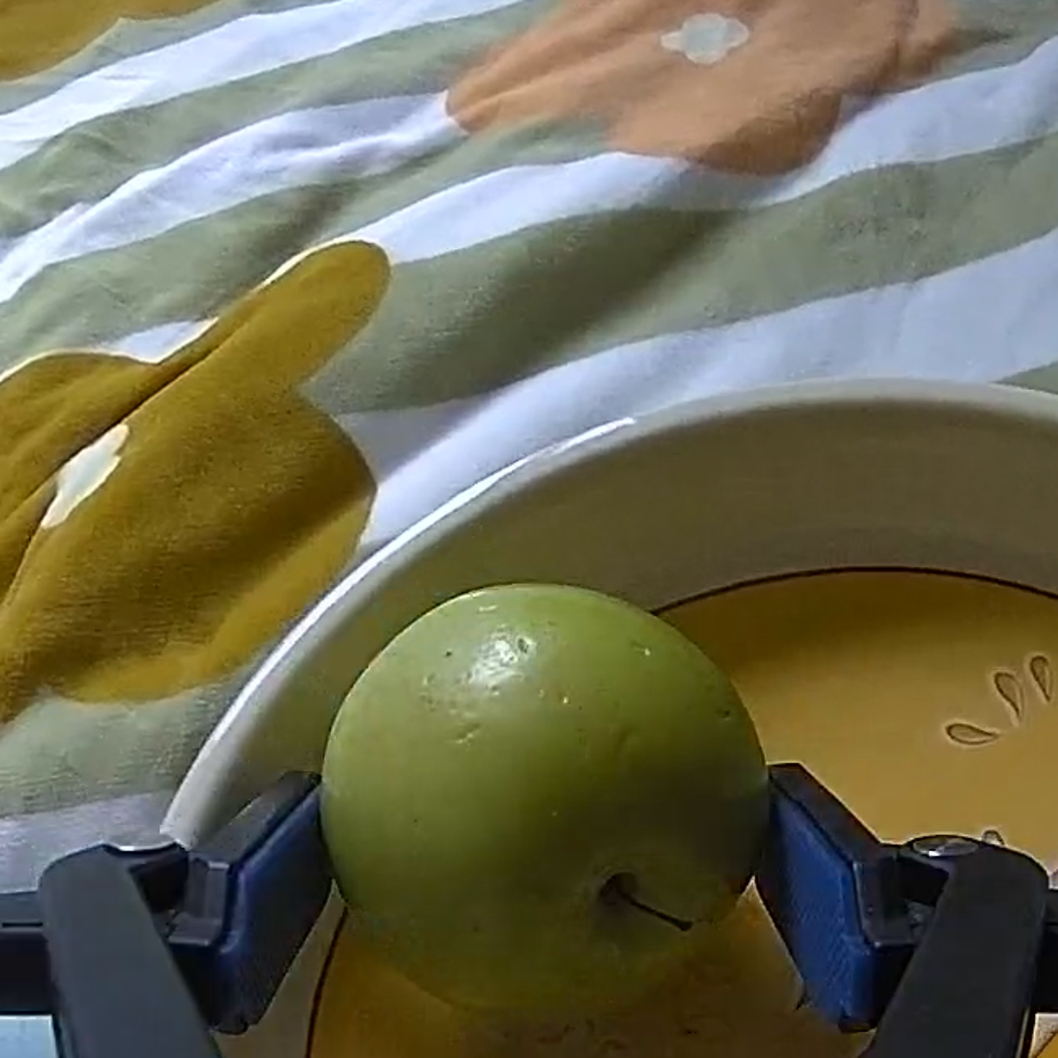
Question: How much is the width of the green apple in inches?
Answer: 1.9

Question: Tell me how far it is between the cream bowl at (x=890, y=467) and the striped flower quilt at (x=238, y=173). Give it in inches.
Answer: 20.9

